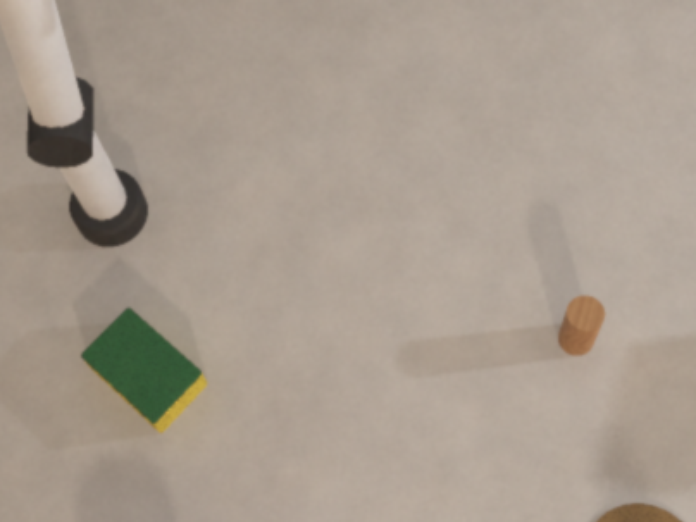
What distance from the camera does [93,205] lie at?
1041 millimetres

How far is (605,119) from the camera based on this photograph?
1.121m

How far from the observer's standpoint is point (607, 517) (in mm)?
971

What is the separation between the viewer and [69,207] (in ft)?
3.539

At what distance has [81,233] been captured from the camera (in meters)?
1.085

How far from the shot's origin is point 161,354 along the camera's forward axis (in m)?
1.010

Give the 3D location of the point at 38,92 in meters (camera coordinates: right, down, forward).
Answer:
(-0.237, -0.129, 0.858)

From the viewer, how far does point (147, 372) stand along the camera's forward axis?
3.294ft

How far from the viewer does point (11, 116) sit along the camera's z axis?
3.806 ft

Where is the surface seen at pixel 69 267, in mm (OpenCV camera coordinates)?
(-269, 7, 1089)

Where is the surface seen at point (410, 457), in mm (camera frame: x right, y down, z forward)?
(53, 169, 1002)

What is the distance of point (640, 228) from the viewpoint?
42.30 inches
